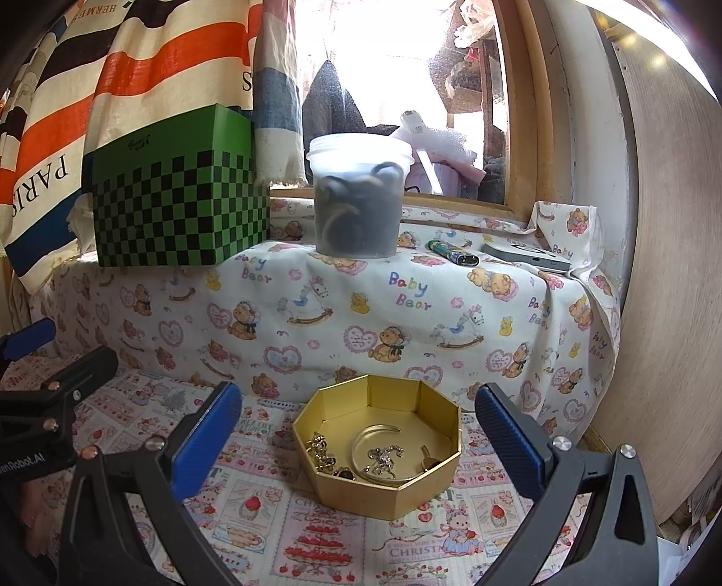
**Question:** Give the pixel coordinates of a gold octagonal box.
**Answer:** 433,473

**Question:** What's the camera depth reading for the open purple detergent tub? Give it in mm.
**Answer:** The camera can't see the open purple detergent tub from here.

